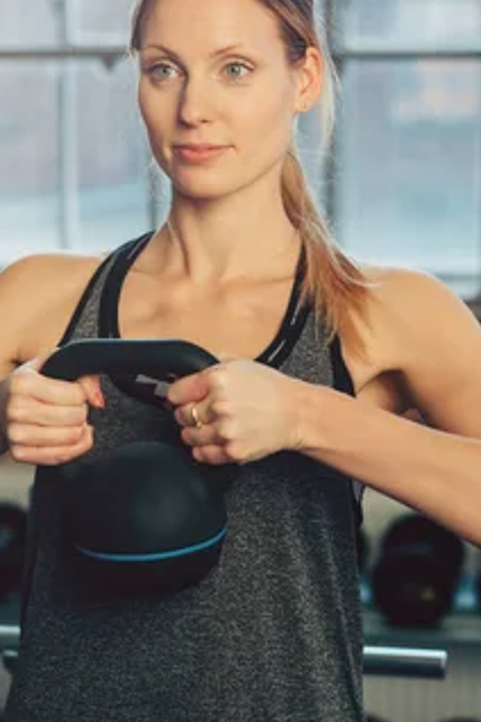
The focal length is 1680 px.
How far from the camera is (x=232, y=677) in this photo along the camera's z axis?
0.91 m

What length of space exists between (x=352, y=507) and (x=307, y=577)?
0.06 m

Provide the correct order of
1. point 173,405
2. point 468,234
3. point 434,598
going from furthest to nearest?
point 468,234, point 434,598, point 173,405

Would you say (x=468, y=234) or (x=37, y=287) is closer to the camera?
(x=37, y=287)

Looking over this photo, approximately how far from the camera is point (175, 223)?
1.03 meters

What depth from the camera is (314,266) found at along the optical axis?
990mm

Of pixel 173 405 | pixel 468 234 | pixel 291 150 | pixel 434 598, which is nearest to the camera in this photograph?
pixel 173 405

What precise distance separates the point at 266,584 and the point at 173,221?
0.79 ft

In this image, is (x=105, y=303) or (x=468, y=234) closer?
(x=105, y=303)

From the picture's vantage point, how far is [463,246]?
116 inches

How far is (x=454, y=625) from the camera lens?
2.54 metres

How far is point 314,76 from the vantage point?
3.32 feet

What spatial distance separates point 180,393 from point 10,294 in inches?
8.4

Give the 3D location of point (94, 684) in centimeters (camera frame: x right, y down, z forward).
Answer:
(-8, 18, 92)

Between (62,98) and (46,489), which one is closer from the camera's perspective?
(46,489)

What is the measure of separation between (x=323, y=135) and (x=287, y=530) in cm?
29

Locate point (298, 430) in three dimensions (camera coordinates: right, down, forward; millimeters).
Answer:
(30, 36, 879)

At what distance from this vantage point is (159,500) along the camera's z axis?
2.81ft

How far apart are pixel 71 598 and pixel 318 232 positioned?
0.27 metres

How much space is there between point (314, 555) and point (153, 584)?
116 mm

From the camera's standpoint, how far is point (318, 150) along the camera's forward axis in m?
1.12

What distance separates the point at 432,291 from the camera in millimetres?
995

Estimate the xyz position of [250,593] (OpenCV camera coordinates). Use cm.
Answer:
(1, 13, 92)
